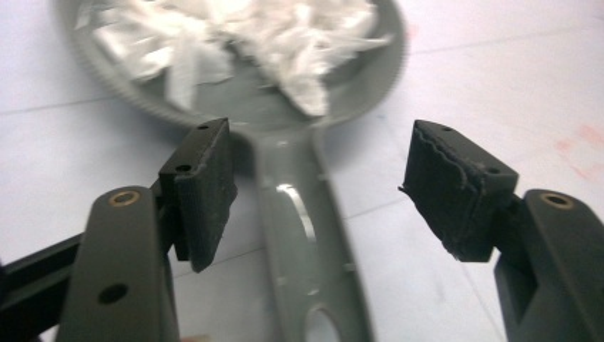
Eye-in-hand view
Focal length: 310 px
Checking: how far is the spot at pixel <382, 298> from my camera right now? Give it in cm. 13.7 centimetres
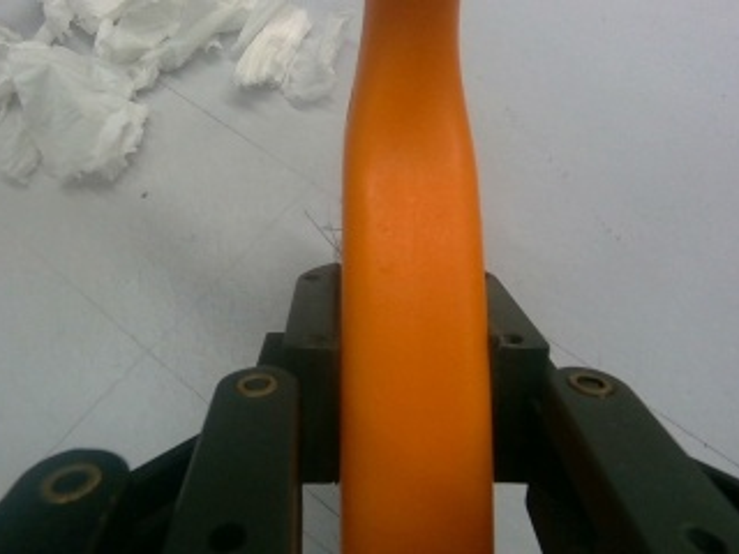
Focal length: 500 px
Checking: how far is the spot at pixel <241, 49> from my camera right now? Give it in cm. 23.0 centimetres
